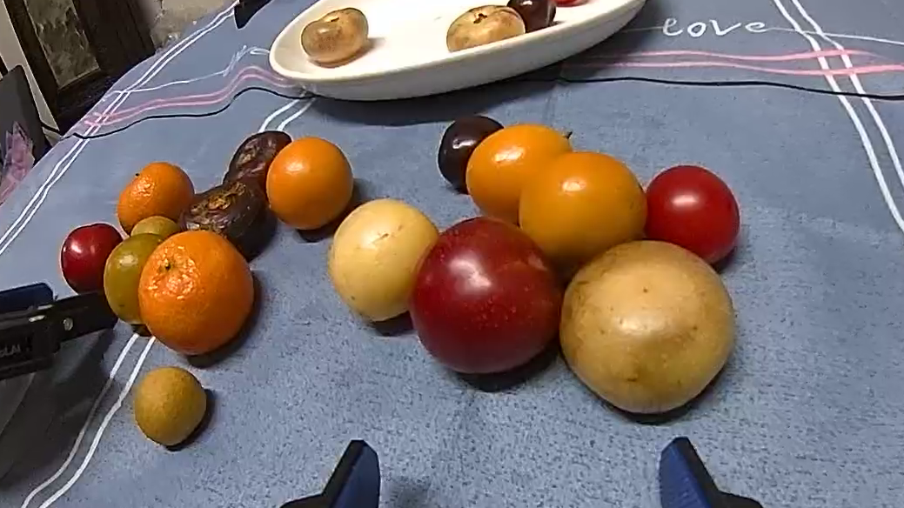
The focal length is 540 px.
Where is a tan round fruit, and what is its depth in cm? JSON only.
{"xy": [646, 324], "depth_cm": 12.2}
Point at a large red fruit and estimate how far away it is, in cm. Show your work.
Location: (485, 296)
Edges: (428, 254), (545, 350)
Size in pixels = √((545 − 428)² + (350 − 254)²) = 151 px
Actual size ≈ 4.0 cm
Depth = focal length × actual size / size in pixels = 540 × 4.0 / 151 = 14.3 cm
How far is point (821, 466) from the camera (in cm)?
11.8
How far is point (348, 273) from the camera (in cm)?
15.3
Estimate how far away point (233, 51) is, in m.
0.423
